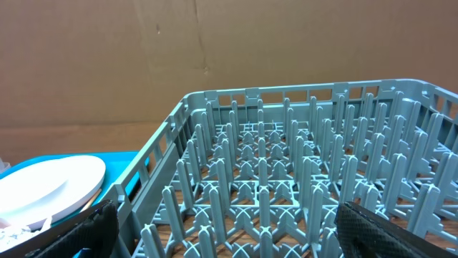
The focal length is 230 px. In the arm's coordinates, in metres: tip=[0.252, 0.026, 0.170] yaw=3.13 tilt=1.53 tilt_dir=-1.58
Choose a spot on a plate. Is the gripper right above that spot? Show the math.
Plate: at (43, 188)
Where the gripper would land: below the image
Gap right in the image ≈ -0.293 m
Gap up in the image ≈ 0.200 m
Image right, in the arm's axes = (cos(yaw), sin(yaw)) = (cos(3.13), sin(3.13)) = (-1.000, 0.012)
Image up, in the arm's axes = (-sin(yaw), cos(yaw)) = (-0.012, -1.000)
Move = gap right × image right + gap up × image up = -0.293 × (-1.000, 0.012) + 0.200 × (-0.012, -1.000) = (0.291, -0.204) m
New position = tip + move = (0.252, 0.026) + (0.291, -0.204) = (0.543, -0.178) m
Length of the move = √(0.291² + (-0.204)²) = 0.355 m
Lined up (within 0.02 m)? 0.355 ≥ 0.02, so no
